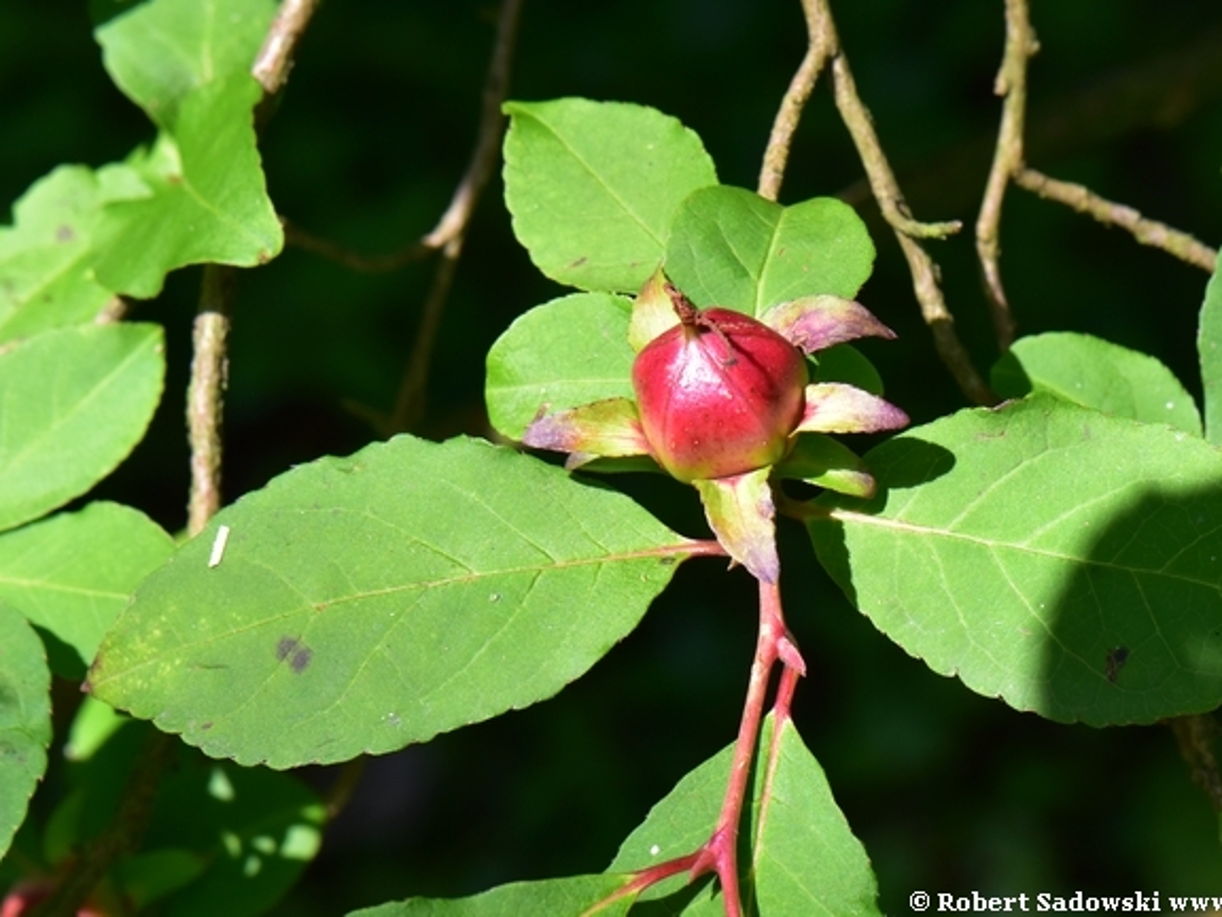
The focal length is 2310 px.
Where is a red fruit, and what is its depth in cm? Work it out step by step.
Pixel: (718, 393)
Opposite edges: (669, 472), (762, 325)
Apparent span = √((762 - 669)² + (472 - 325)²) = 174 px
Physical span ≈ 1.9 cm
Depth = focal length · physical span / apparent span = 2310 · 1.9 / 174 = 25.2 cm
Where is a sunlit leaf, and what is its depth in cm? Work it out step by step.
Pixel: (382, 603)
Opposite edges: (90, 676), (692, 544)
Apparent span = √((692 - 90)² + (676 - 544)²) = 616 px
Physical span ≈ 6.9 cm
Depth = focal length · physical span / apparent span = 2310 · 6.9 / 616 = 25.9 cm
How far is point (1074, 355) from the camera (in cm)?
28.8
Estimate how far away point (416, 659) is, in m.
0.258
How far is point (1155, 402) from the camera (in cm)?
28.9
